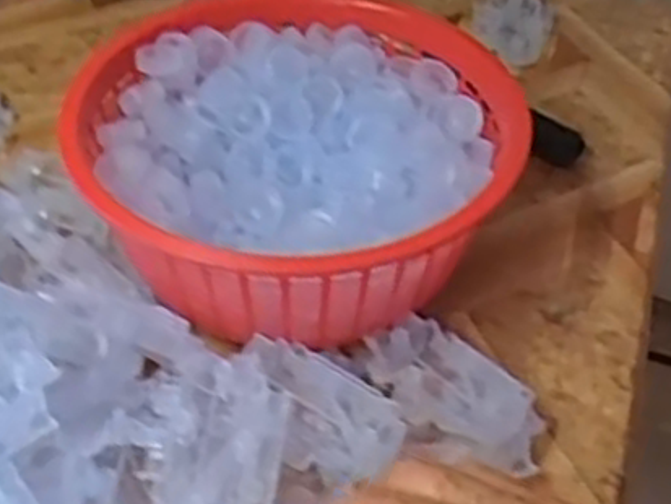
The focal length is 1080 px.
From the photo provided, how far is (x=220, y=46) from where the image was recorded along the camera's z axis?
503 mm

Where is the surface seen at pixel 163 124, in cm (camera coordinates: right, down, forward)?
(-7.6, -5.6, 47.4)

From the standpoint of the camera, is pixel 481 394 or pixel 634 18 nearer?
pixel 481 394

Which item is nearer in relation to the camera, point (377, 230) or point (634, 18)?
point (377, 230)

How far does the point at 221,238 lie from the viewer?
0.44 metres

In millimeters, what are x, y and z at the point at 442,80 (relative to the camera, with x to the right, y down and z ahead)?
(50, -80, 499)

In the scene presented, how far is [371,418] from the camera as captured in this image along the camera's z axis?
0.40 metres

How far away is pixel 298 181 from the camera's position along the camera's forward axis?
1.544 feet

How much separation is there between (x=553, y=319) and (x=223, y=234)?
0.15 m

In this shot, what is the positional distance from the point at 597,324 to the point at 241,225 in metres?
0.16

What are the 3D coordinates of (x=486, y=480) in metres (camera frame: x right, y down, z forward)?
(0.047, 0.070, 0.345)

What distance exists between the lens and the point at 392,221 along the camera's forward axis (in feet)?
1.42

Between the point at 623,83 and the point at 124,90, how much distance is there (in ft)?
0.97

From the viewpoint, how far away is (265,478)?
0.37 meters

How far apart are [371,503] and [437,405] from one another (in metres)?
0.09

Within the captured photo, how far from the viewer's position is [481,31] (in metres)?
0.66

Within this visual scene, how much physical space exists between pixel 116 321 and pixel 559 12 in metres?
0.39

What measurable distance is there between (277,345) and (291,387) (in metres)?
0.02

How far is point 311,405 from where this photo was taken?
16.06 inches

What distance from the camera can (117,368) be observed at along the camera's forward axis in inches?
15.89
